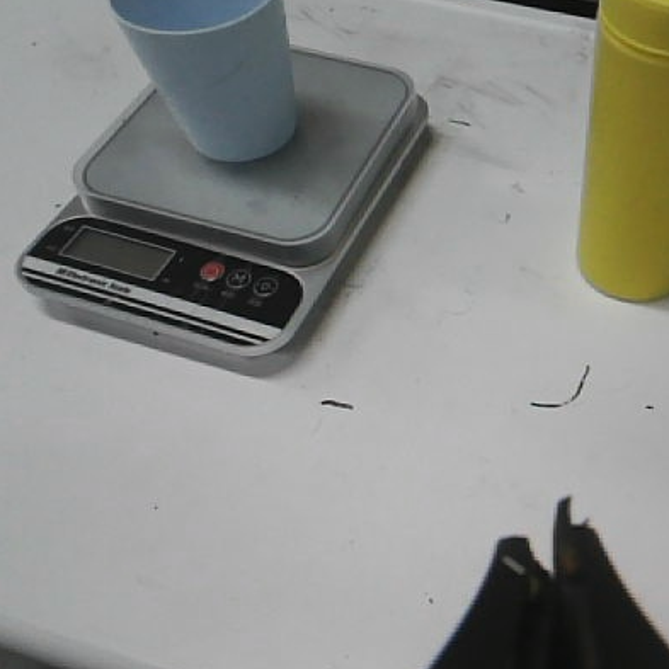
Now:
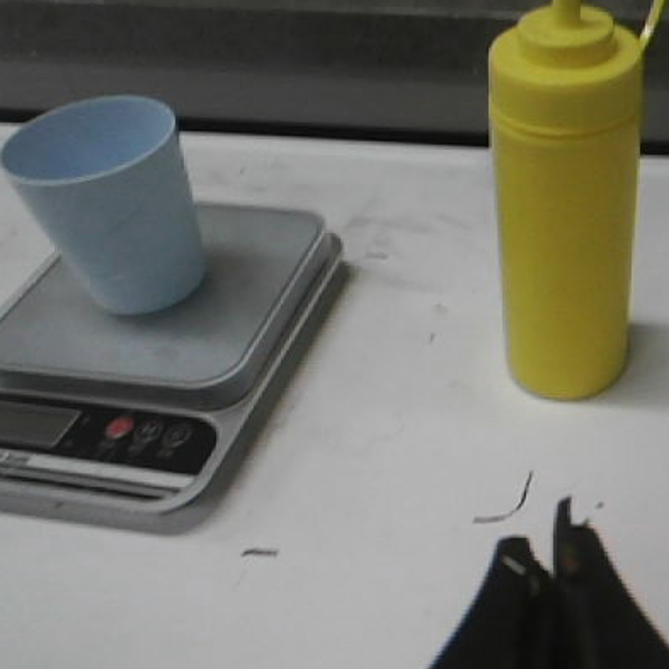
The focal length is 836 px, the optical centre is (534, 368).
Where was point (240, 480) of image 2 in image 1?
[319, 336]
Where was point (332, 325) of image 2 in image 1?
[412, 192]
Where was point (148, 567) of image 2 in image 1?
[234, 405]
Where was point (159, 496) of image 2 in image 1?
[248, 342]
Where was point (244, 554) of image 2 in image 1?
[322, 403]
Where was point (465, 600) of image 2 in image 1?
[514, 477]
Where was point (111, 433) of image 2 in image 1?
[204, 276]
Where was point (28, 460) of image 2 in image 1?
[129, 291]
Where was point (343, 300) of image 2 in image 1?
[424, 166]
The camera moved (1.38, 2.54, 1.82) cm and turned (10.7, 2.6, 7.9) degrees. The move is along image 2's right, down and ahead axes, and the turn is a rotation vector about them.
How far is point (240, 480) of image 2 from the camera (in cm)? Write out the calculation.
Same point in image 1: (319, 336)
Lens distortion: small
Without the rotation = (319, 336) rotated by (-10.7, -2.6, -7.9) degrees = (283, 527)
Shift in y = 527 - 480 = 47 px
Pixels from centre = 527 - 368 = 159 px
Depth = (focal length * move down - pixels from centre * move ahead) / shift = (836 * 2.54 - 159 * 1.82) / 47 = (2123.44 - 289.38) / 47 = 1834.06 / 47 = 39.0 cm
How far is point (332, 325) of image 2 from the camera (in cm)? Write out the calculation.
Same point in image 1: (412, 192)
Lens distortion: small
Without the rotation = (412, 192) rotated by (-10.7, -2.6, -7.9) degrees = (364, 370)
Shift in y = 370 - 325 = 45 px
Pixels from centre = 370 - 368 = 2 px
Depth = (focal length * move down - pixels from centre * move ahead) / shift = (836 * 2.54 - 2 * 1.82) / 45 = (2123.44 - 3.64) / 45 = 2119.8 / 45 = 47.1 cm
